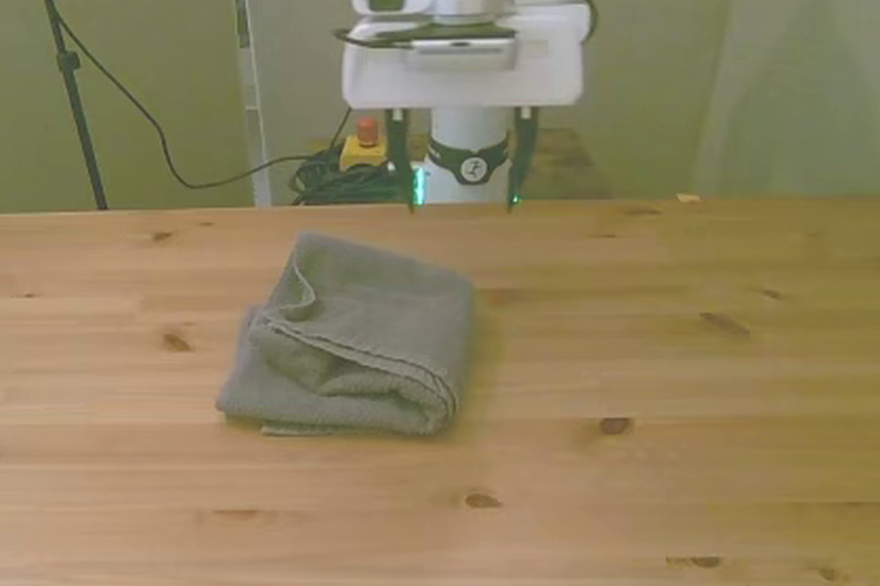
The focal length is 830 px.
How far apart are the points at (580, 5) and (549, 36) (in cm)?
3.6
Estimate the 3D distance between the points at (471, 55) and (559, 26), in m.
0.073
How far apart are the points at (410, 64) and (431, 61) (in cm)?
1.8
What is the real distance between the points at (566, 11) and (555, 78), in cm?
5.3
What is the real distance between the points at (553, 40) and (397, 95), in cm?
13.4
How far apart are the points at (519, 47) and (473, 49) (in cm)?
3.7
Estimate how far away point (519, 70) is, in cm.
68.5
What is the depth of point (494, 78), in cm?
69.0
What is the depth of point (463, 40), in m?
0.680
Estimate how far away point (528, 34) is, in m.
0.672
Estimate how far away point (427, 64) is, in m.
0.691
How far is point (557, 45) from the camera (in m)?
0.673
